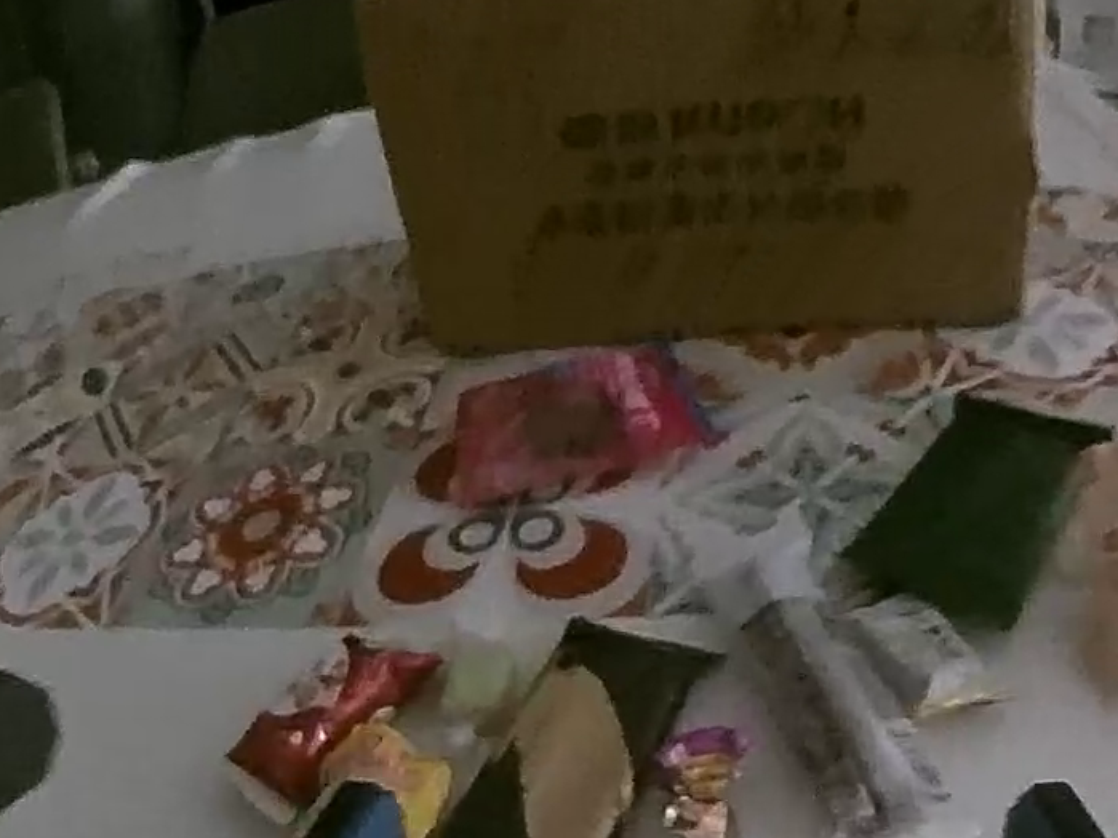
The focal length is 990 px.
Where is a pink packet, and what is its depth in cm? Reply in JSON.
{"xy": [568, 419], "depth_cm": 30.6}
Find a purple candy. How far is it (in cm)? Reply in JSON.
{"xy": [690, 835], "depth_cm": 18.9}
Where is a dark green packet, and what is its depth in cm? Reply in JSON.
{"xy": [979, 510], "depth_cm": 26.3}
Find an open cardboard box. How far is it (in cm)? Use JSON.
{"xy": [715, 141], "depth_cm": 31.3}
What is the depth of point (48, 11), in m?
1.38
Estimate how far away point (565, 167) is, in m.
0.32
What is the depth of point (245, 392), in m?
0.38
